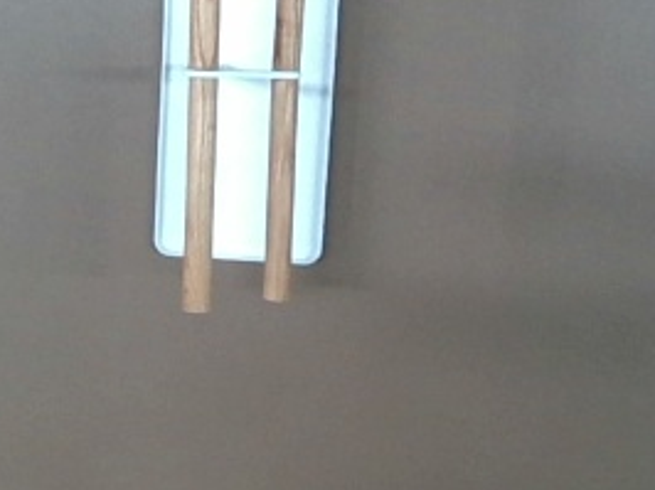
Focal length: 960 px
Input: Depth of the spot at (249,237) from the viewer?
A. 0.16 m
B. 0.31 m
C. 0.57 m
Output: C. 0.57 m
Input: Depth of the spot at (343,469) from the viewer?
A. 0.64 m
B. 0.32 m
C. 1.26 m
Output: A. 0.64 m
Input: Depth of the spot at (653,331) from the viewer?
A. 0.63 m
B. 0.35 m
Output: A. 0.63 m
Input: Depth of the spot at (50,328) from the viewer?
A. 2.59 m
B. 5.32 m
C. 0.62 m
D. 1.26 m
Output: C. 0.62 m
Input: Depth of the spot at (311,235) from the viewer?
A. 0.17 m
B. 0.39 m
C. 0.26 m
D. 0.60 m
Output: D. 0.60 m
